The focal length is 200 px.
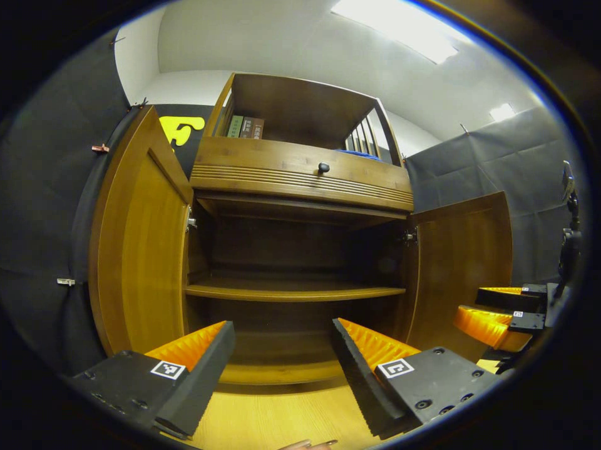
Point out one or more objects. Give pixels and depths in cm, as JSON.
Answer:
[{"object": "opened shoe cabinet", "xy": [295, 250], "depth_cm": 74.9}]

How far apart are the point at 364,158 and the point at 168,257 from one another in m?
0.518

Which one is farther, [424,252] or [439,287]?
[424,252]

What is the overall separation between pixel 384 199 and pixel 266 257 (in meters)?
0.467

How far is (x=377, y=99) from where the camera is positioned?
0.679m

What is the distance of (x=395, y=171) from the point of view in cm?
51.6

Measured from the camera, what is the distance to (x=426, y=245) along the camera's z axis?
1.414 ft

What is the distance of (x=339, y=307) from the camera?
30.20 inches

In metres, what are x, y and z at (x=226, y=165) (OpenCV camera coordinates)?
(-0.157, -0.146, 0.392)

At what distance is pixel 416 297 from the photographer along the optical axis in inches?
16.55

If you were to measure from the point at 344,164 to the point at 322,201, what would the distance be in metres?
0.133

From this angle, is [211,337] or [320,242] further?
[320,242]

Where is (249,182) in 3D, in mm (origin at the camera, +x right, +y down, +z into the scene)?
(-105, -102, 397)

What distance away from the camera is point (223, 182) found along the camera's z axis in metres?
0.381

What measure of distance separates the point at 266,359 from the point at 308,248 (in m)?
0.482

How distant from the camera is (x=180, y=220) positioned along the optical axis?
308mm

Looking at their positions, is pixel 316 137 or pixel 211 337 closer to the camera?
pixel 211 337

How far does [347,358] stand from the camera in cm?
9.4
